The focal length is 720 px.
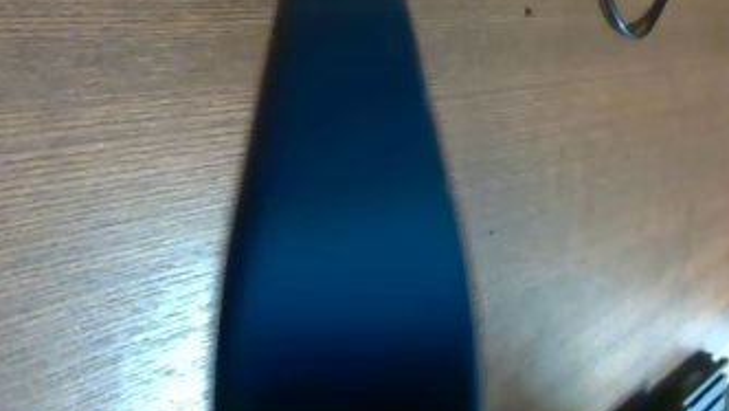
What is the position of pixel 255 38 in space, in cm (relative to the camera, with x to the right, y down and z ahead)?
(-3.7, -5.6, 23.8)

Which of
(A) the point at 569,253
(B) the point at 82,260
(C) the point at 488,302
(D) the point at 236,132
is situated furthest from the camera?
(A) the point at 569,253

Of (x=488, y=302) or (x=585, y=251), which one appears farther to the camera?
(x=585, y=251)

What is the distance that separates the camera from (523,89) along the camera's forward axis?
35.4 centimetres

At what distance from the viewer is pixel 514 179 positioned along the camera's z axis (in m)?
0.361

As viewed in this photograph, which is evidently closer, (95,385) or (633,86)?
(95,385)

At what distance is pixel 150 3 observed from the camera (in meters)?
0.210

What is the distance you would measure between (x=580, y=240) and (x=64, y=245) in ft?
1.000

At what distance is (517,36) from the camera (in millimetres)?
341

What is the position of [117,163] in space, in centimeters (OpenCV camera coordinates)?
(-7.4, -1.2, 21.1)

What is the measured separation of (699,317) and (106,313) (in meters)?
0.519

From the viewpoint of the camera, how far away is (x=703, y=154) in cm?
53.3

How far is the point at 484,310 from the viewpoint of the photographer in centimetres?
36.3

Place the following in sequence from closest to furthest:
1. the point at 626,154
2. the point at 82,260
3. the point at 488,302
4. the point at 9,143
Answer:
the point at 9,143 → the point at 82,260 → the point at 488,302 → the point at 626,154

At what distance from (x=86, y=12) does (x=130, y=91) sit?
0.025m

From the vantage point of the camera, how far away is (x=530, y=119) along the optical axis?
362 millimetres

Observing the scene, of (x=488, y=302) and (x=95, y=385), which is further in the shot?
(x=488, y=302)

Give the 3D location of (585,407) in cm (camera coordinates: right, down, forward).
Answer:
(14.4, 13.2, 46.8)

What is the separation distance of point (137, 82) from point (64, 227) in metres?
0.047

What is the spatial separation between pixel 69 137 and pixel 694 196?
470mm

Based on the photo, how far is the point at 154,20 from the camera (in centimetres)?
21.1

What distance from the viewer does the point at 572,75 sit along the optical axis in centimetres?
38.3

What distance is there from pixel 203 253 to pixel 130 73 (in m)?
0.064
